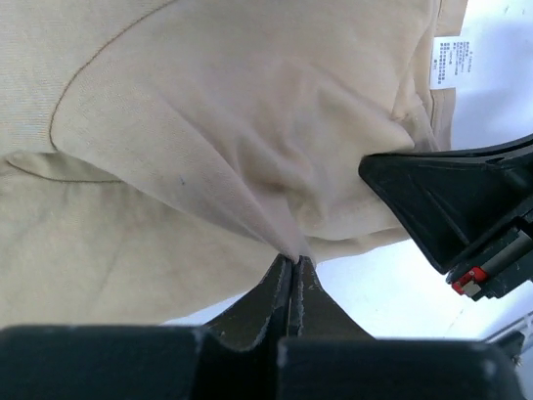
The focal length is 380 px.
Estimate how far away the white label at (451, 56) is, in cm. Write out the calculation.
Physical size ≈ 3.0 cm
Edge pixels: (451, 36), (451, 87)
Size in pixels = 87 - 36 = 51 px
Depth = focal length × physical size / size in pixels = 380 × 3.0 / 51 = 22.4 cm
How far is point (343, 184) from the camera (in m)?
0.232
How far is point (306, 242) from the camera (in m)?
0.238
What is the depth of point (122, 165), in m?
0.158
